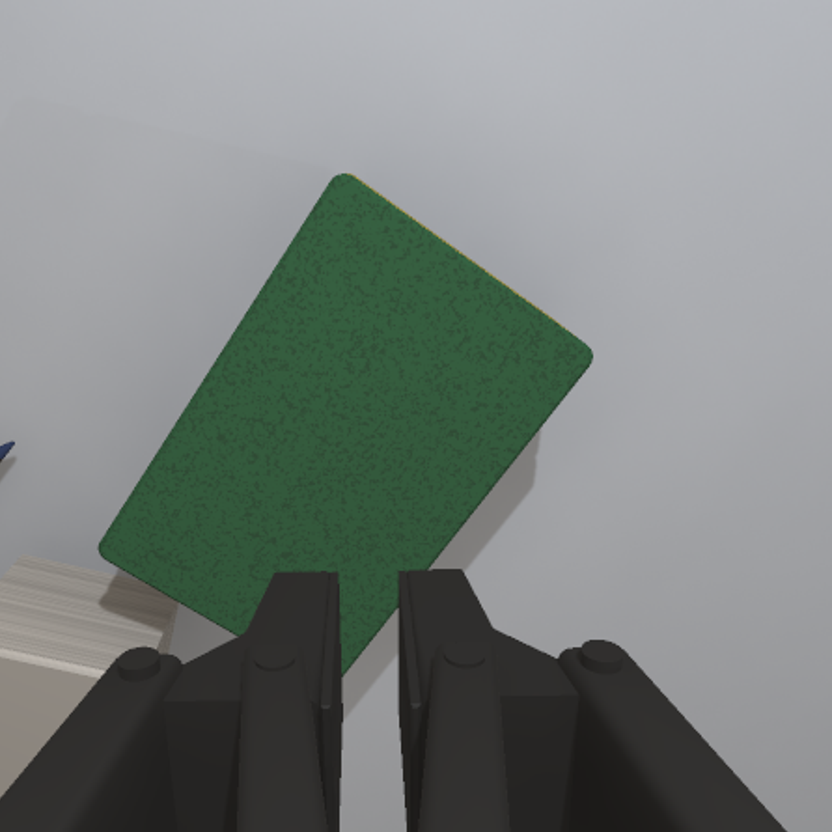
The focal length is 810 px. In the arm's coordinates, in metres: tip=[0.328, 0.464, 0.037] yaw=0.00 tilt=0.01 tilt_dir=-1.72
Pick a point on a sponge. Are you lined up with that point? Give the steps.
Sponge: pixel (346, 422)
Spot straight below the gripper: (367, 495)
Offset right in the picture ≈ -0.004 m
Offset up in the picture ≈ 0.017 m
Picture right, in the arm's axes = (cos(yaw), sin(yaw)) = (cos(0.00), sin(0.00)) = (1.000, 0.000)
Picture up, in the arm's axes = (-sin(yaw), cos(yaw)) = (0.000, 1.000)
Move = offset right · picture right + offset up · picture up = -0.004 · (1.000, 0.000) + 0.017 · (0.000, 1.000) = (-0.004, 0.017) m
New position = tip + move = (0.328, 0.464) + (-0.004, 0.017) = (0.324, 0.481) m
Distance to move = √((-0.004)² + 0.017²) = 0.017 m
Lined up (within 0.02 m)? 0.017 < 0.02, so yes
